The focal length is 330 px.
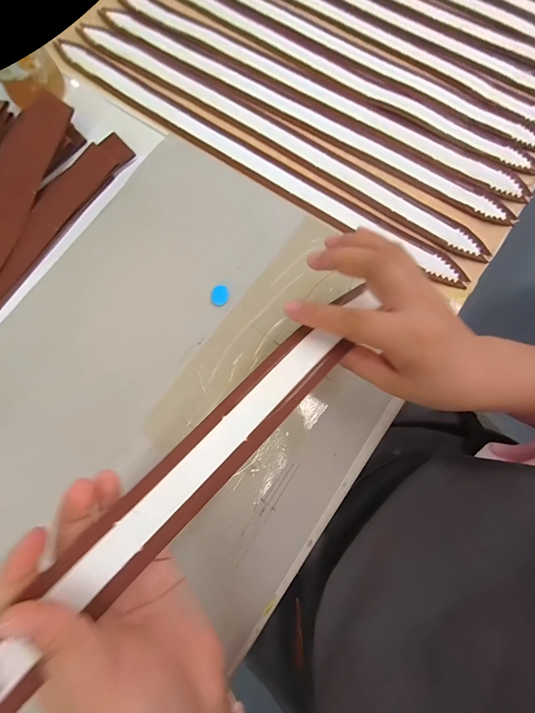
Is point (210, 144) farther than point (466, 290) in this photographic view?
Yes

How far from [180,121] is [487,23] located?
0.419 metres

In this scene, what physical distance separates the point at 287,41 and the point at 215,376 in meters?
0.438

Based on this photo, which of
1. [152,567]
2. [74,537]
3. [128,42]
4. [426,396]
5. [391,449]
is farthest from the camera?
[128,42]

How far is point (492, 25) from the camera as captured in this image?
43.1cm

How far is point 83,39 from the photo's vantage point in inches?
16.71

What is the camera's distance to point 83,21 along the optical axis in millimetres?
433

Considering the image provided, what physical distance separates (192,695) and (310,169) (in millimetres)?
440

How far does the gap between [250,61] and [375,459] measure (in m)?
0.509

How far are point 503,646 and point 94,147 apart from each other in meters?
0.527

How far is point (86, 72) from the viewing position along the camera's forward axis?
41.4 cm

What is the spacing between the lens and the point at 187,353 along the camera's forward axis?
1.083 ft

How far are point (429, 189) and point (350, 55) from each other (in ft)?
0.697

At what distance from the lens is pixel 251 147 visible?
38.5 cm

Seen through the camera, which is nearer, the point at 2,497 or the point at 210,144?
the point at 2,497

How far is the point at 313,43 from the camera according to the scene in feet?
1.387

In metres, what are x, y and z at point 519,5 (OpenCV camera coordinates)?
(0.330, -0.459, 0.436)

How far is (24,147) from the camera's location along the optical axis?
0.357m

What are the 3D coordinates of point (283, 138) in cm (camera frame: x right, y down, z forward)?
(1.9, -25.5, 39.0)

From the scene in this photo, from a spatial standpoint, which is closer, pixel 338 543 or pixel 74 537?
pixel 74 537

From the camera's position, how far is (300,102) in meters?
0.400

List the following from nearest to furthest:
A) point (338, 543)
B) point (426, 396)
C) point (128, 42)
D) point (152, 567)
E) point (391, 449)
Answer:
point (152, 567)
point (426, 396)
point (338, 543)
point (391, 449)
point (128, 42)

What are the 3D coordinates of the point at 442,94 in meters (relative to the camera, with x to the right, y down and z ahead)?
(0.211, -0.315, 0.400)
